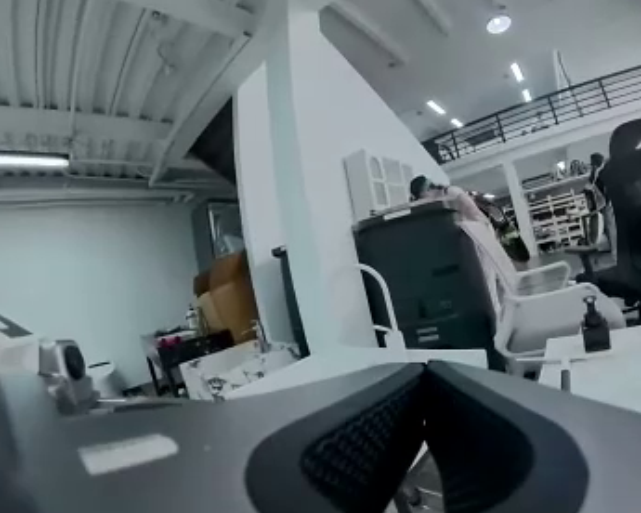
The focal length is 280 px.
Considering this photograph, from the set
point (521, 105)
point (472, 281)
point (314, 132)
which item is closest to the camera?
point (472, 281)

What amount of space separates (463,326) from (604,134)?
217.27 inches

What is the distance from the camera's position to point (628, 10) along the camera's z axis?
5.928 feet

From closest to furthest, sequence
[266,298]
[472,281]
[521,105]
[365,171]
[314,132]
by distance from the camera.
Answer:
1. [472,281]
2. [314,132]
3. [266,298]
4. [365,171]
5. [521,105]

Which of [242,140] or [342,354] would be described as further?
[242,140]

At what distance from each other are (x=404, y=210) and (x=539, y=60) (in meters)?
5.92

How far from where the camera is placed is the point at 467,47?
14.445 feet

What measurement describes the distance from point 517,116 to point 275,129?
19.092ft

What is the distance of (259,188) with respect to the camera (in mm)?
2184

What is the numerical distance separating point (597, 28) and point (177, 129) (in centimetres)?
706.9

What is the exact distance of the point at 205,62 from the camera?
6.700 ft

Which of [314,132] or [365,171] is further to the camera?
[365,171]

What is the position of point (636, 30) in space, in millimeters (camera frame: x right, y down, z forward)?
(5366, -4242, 1885)

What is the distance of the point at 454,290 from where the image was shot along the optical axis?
1.13m

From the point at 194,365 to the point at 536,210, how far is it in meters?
6.17

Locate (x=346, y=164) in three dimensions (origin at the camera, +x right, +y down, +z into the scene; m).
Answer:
(0.234, -0.937, 2.804)

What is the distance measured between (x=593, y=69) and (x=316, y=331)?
657.9 cm

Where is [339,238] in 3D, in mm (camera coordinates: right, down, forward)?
(81, -79, 1280)

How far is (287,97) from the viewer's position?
1.25 m

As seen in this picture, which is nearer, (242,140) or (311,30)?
(311,30)

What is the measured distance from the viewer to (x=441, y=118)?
5826 mm

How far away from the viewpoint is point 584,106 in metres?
3.22

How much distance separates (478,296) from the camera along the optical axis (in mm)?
1099
